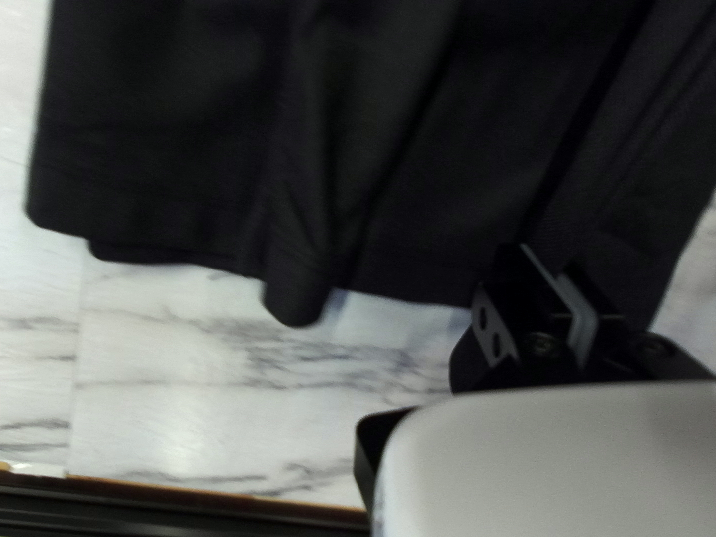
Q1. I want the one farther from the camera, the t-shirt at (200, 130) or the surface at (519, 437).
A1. The t-shirt at (200, 130).

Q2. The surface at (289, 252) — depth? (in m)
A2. Estimated at 0.16 m.

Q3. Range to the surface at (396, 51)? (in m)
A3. That's 0.15 m.

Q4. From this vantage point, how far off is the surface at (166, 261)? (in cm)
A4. Estimated at 18 cm.

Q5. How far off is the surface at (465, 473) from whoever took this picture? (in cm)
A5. 7 cm or so.

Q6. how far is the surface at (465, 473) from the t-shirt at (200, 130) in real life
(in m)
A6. Somewhere around 0.13 m.

